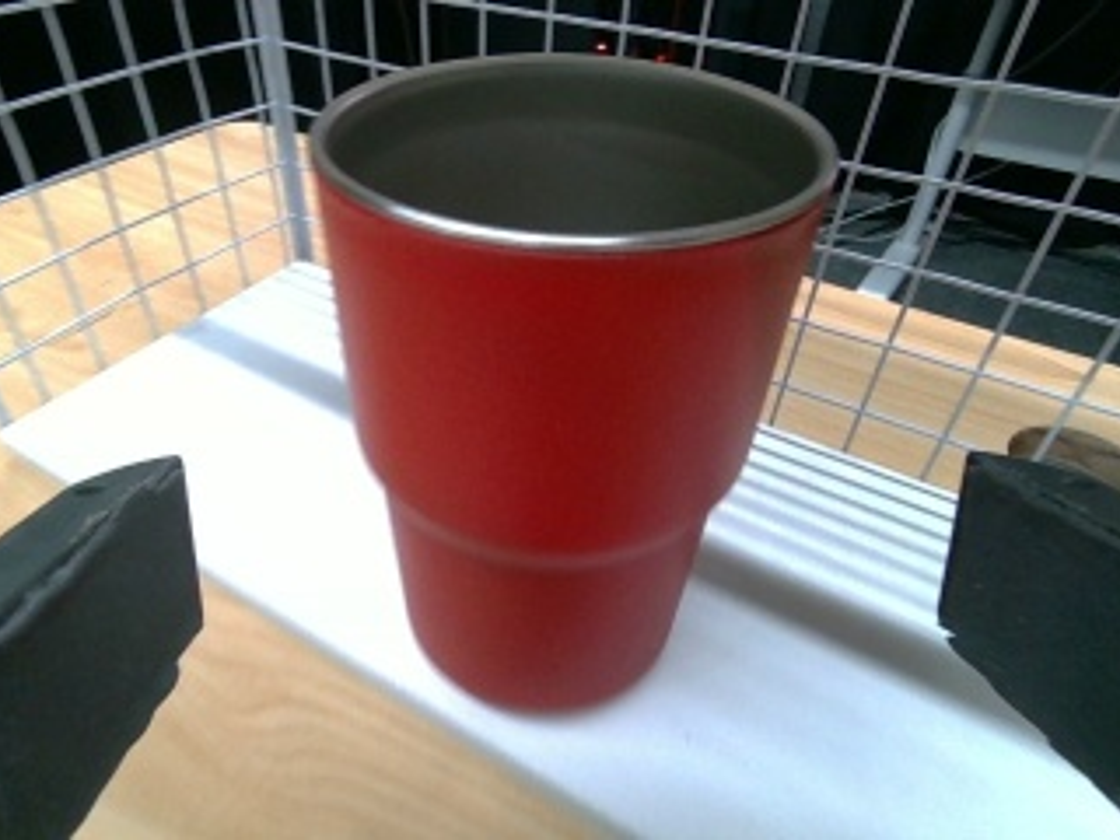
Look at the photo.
The estimated width of the red cup is 7.6 cm.
The red cup appears at a camera distance of 10.9 cm.
The overall length of the red cup works out to 14.1 cm.
